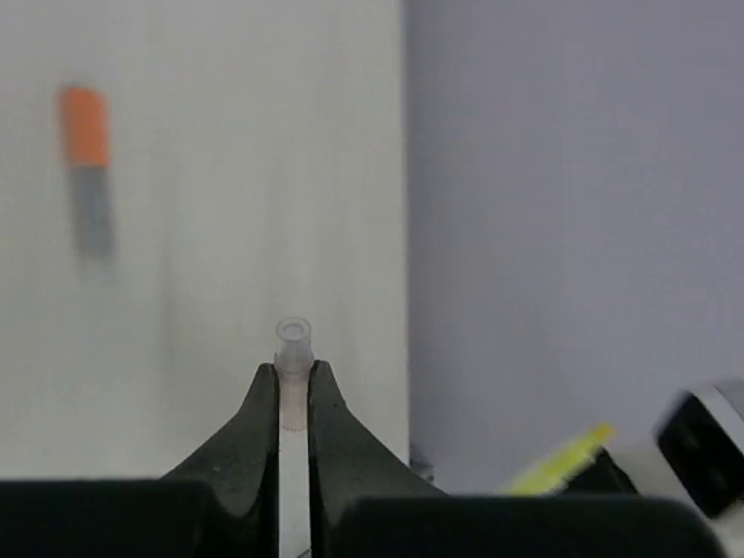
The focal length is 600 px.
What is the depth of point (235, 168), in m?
0.482
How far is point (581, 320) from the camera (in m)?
0.694
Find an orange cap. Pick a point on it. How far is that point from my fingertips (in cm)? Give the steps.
Where the fingertips would meet: pixel (293, 376), depth ≈ 14.9 cm
Orange cap: pixel (83, 104), depth ≈ 36.3 cm
Ahead = object depth − fingertip depth = 36.3 − 14.9 = 21.4 cm
Right of the fingertips ≈ -13.1 cm
Down from the fingertips ≈ -13.9 cm
Total distance = √(ahead² + right² + down²) = √(21.4² + (-13.1)² + (-13.9)²) = 28.7 cm
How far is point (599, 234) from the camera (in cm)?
67.8
